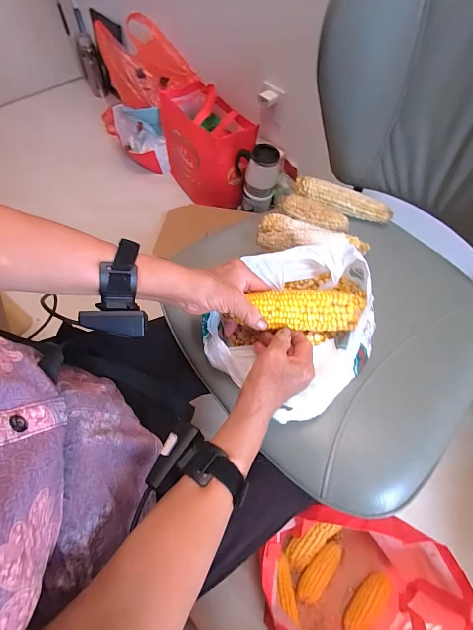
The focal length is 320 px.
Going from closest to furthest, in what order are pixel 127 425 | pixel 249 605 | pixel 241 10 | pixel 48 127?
pixel 127 425 < pixel 249 605 < pixel 241 10 < pixel 48 127

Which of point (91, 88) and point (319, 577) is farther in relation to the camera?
point (91, 88)

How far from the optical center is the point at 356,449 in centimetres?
39.6

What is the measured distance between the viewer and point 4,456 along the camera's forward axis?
0.632ft

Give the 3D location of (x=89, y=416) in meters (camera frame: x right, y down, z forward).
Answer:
(-0.134, 0.094, 0.298)

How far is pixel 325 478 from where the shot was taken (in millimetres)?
391

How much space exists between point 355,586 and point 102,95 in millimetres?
2035

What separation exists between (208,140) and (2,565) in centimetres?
104.0

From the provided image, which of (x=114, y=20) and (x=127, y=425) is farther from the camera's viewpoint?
(x=114, y=20)

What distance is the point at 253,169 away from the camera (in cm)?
101.4

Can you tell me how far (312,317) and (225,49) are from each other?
1261 mm

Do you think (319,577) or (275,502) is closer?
(275,502)

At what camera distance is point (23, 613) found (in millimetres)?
167

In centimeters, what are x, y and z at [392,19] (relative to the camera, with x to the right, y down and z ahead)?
(20.3, -38.5, 42.5)

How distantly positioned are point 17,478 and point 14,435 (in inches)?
1.15

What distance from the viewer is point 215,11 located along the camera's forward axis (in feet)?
3.524

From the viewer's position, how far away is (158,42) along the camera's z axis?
3.515 feet

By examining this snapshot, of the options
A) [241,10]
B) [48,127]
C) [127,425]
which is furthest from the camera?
[48,127]

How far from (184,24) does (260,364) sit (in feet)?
4.495

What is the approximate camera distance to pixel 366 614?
0.621m

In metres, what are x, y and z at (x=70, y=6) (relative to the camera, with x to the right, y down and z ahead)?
(-0.661, -1.231, 1.318)

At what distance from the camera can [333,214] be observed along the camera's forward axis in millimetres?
513

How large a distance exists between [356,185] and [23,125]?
4.968 feet
